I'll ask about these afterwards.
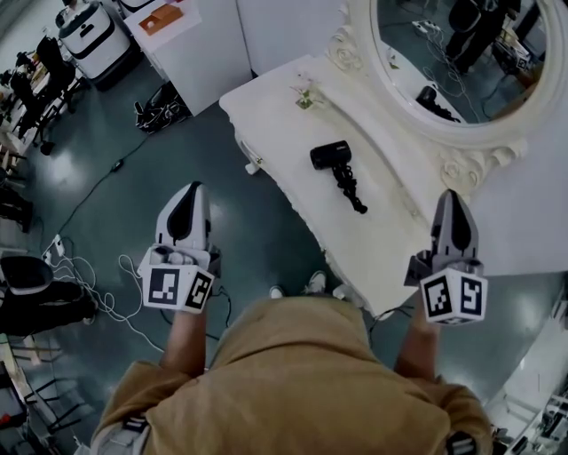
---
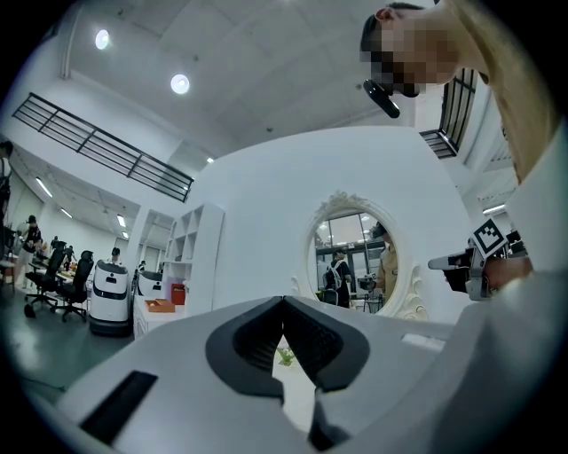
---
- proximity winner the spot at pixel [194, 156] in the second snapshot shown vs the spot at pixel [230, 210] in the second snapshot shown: spot at pixel [230, 210] in the second snapshot shown
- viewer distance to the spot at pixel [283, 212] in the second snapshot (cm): 100.3
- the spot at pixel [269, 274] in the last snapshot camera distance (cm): 89.8
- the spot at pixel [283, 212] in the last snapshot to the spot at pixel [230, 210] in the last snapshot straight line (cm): 75.5
